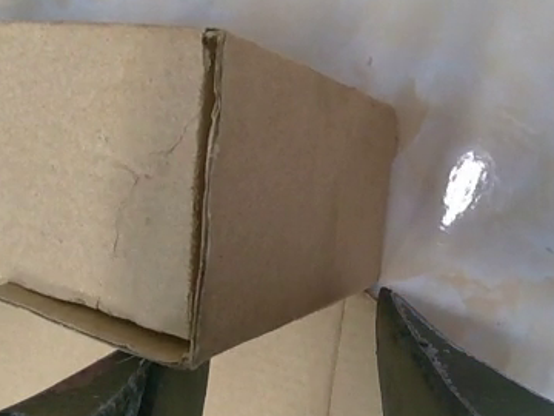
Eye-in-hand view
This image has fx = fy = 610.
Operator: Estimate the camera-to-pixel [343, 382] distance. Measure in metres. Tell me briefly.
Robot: Pixel [343, 382] sits 0.179 metres from the camera.
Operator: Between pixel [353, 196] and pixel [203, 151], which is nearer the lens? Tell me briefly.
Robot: Of pixel [203, 151] and pixel [353, 196], nearest the camera position is pixel [203, 151].
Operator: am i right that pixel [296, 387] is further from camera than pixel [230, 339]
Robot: yep
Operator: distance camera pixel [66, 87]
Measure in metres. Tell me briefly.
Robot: Pixel [66, 87] sits 0.105 metres from the camera.
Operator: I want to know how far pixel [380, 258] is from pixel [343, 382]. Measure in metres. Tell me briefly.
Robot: The vector from pixel [380, 258] to pixel [343, 382] has a length of 0.040 metres.
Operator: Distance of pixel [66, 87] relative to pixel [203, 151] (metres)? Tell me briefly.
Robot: Pixel [66, 87] lies at a distance from pixel [203, 151] of about 0.031 metres.
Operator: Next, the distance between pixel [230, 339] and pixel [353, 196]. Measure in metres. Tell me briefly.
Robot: Straight-line distance, pixel [230, 339] to pixel [353, 196]: 0.056 metres.
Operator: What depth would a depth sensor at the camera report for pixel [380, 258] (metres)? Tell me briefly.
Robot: The distance between the lens and pixel [380, 258] is 0.172 metres.
